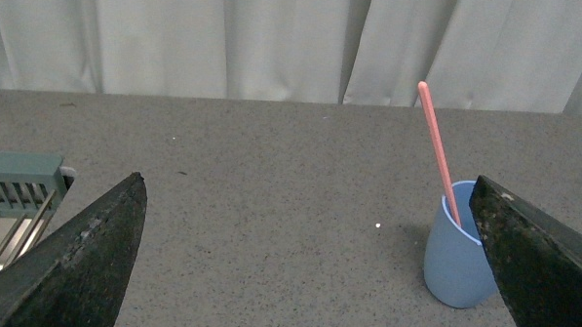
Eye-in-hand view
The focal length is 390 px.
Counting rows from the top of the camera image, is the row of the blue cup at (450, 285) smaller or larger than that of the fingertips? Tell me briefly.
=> The row number is larger for the blue cup at (450, 285).
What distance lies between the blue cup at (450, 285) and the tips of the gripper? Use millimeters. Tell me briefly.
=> 328 millimetres from the fingertips.
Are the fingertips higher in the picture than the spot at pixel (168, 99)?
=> No.
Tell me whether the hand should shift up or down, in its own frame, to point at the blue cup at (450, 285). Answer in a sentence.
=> You'd move down.
